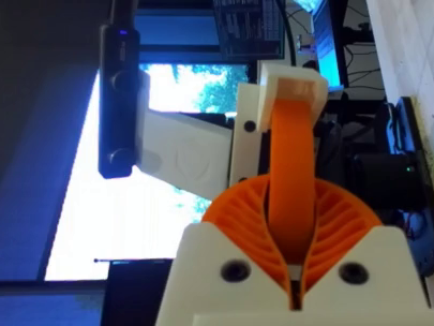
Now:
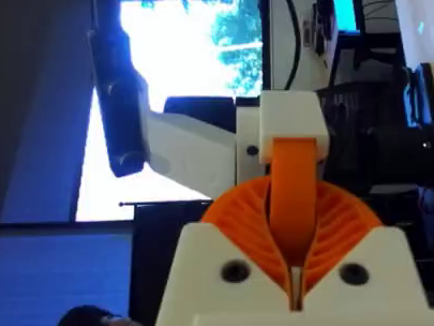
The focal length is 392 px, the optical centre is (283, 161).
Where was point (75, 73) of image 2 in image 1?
[62, 129]
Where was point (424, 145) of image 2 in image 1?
[408, 169]
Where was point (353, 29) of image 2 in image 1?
[336, 84]
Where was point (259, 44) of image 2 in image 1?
hidden
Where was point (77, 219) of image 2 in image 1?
[47, 278]
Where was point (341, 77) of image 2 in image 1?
hidden
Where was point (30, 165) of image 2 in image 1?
[3, 219]
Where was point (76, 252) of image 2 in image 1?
[42, 314]
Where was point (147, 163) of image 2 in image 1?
[136, 166]
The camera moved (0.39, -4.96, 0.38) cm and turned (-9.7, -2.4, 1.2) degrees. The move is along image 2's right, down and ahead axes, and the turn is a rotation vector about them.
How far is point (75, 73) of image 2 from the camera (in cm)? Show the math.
In image 1: (62, 129)
Lens distortion: small
With the camera's turn undone = (62, 129) rotated by (9.7, 2.4, -1.2) degrees = (76, 67)
Shift in y = 67 - 73 = -6 px, too small to triangulate
Depth ≈ 276.1 cm
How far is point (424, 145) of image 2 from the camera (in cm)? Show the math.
In image 1: (408, 169)
Lens distortion: small
With the camera's turn undone = (408, 169) rotated by (9.7, 2.4, -1.2) degrees = (427, 99)
Shift in y = 99 - 145 = -46 px
Pixels from centre = 99 - 161 = -62 px
Depth = (focal length * move down - pixels from centre * move ahead) / shift = (392 * (-4.96) - (-62) * 0.38) / (-46) = (-1944.32 - (-23.56)) / (-46) = -1920.76 / (-46) = 41.8 cm
